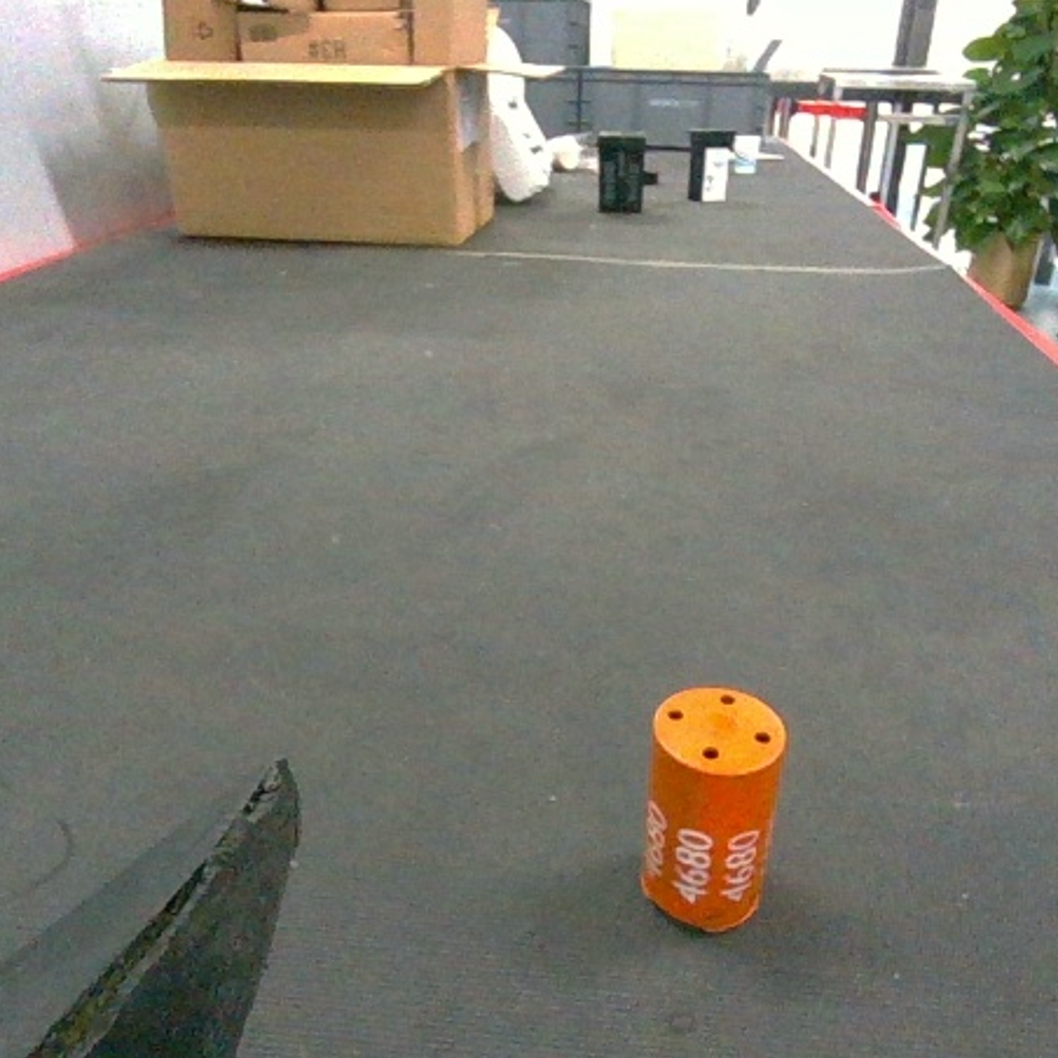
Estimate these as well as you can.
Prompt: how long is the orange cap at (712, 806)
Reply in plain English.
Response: Roughly 89mm.

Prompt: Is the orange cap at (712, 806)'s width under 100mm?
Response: Yes.

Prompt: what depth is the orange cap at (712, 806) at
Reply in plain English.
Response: I'd estimate 307mm.

